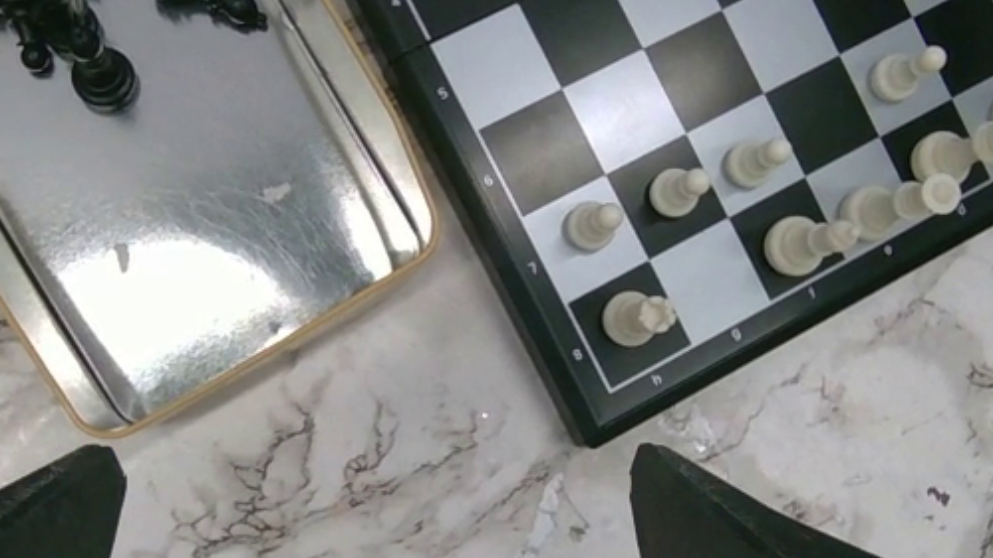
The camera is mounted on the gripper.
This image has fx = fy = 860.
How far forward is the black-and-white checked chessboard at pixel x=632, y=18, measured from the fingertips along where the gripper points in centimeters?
Roughly 18.7 centimetres
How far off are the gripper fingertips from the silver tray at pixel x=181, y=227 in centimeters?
Roughly 15.9 centimetres
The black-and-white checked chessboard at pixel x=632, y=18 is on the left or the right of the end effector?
Right
